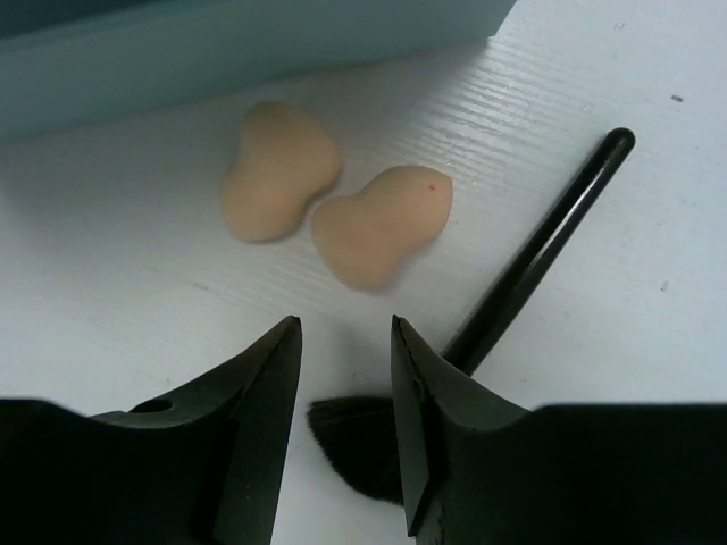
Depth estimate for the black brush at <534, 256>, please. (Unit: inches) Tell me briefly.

Maybe 7.0 inches.

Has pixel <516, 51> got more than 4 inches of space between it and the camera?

yes

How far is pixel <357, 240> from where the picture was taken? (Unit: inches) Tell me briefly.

About 6.3 inches from the camera.

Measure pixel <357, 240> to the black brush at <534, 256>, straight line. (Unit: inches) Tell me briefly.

The distance is about 2.9 inches.

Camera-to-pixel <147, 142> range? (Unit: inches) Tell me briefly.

Roughly 7.4 inches.

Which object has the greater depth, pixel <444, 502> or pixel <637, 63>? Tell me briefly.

It would be pixel <637, 63>.

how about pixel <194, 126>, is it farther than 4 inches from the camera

yes

